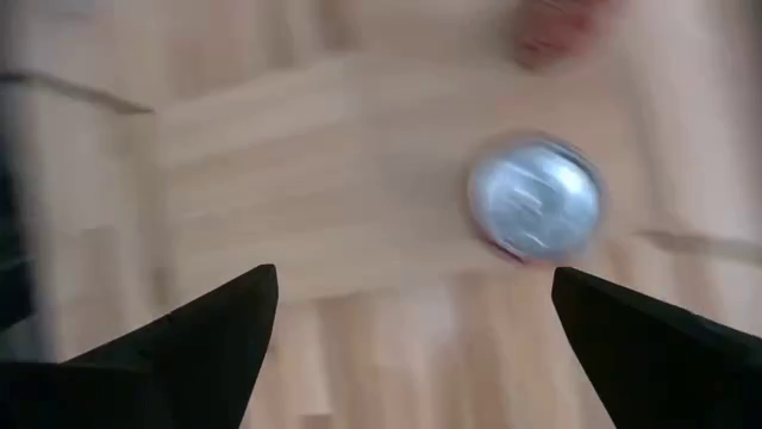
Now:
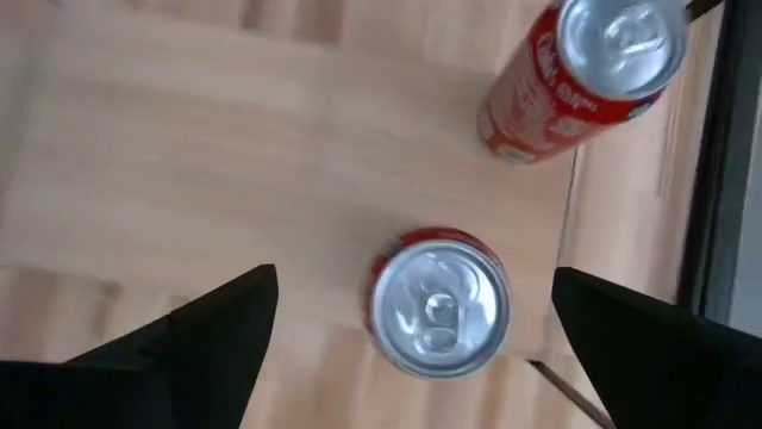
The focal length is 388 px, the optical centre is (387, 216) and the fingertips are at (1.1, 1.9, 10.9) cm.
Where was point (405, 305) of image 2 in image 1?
[516, 215]
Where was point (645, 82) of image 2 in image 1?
out of view
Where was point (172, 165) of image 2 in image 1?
[280, 200]
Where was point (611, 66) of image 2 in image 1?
out of view
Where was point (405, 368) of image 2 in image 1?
[539, 260]
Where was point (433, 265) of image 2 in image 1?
[523, 176]
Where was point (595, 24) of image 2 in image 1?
out of view
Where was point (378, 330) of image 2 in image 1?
[504, 244]
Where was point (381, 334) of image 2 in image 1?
[508, 245]
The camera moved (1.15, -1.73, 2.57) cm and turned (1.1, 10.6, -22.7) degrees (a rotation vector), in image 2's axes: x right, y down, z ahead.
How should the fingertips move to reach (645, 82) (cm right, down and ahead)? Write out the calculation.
Match in image 1: out of view, so can't triangulate
Depth by eye ≈ 15.8 cm
Right of the camera ≈ 10.7 cm
Down from the camera ≈ -5.5 cm
Offset = (right, down, depth) − fingertips = (10.7, -5.5, 15.8) − (1.1, 1.9, 10.9) = (9.6, -7.4, 4.9) cm
Is that point where the fingertips would close? no
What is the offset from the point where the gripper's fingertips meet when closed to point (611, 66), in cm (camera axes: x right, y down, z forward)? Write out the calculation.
Match in image 1: out of view, so can't triangulate
Depth by eye ≈ 15.8 cm
Right of the camera = (x − centre x) × depth / focal length = (611 − 387) × 15.8 / 388 = 9.1 cm
Down from the camera = (y − centre y) × depth / focal length = (66 − 216) × 15.8 / 388 = -6.1 cm
Offset = (right, down, depth) − fingertips = (9.1, -6.1, 15.8) − (1.1, 1.9, 10.9) = (8.0, -8.0, 4.9) cm
Is that point where the fingertips would close? no
